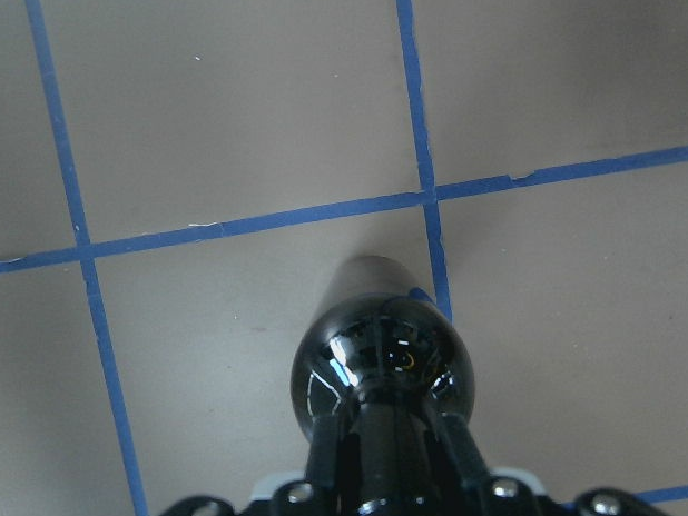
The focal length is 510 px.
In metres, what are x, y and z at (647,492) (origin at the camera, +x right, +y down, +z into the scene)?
(0.217, 0.168, 0.363)

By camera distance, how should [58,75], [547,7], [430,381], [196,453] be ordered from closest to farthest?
[430,381]
[547,7]
[58,75]
[196,453]

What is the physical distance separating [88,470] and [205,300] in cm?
16.0

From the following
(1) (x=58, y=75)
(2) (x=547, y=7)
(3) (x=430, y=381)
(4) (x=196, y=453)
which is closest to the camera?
(3) (x=430, y=381)

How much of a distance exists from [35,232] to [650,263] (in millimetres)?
424

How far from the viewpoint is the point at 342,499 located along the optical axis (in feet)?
0.393

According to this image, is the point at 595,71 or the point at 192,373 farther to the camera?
the point at 192,373

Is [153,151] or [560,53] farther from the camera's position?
[153,151]

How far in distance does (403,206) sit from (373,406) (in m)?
0.205

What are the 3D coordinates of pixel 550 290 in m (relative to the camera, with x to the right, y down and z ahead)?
(0.141, 0.022, 0.348)

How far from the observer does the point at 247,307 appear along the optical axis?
362 mm

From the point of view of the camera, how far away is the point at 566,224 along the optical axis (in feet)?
1.121

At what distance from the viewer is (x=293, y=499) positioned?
0.111 m

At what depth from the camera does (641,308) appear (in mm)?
346

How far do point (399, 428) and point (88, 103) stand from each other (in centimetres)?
31.7

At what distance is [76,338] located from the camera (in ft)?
1.220

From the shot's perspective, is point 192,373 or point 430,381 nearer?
point 430,381

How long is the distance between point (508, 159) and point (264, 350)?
0.212 m

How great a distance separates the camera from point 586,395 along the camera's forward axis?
0.356 metres

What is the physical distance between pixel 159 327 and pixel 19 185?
0.138 meters

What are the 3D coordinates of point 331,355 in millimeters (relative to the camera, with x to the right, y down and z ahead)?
(-5, 36, 190)

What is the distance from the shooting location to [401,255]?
0.351 m

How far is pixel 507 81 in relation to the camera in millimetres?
332
